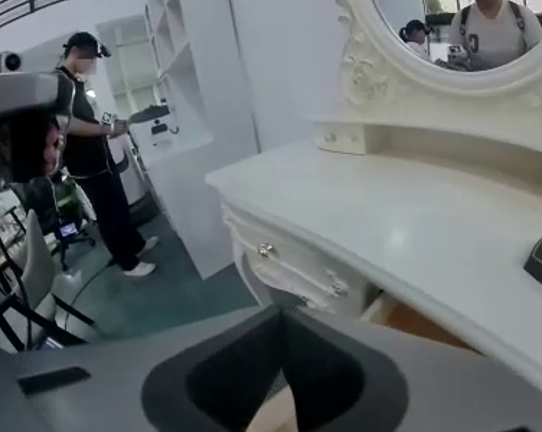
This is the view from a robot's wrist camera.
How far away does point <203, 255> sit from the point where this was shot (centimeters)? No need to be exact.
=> Looks like 123 cm.
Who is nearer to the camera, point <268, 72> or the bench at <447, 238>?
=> Should be the bench at <447, 238>.
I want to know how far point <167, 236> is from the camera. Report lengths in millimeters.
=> Its depth is about 1770 mm.
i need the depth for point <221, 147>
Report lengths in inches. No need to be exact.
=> 42 in.
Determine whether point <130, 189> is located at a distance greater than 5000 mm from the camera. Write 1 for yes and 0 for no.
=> 0
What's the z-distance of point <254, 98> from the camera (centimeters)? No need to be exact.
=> Roughly 101 cm from the viewpoint.
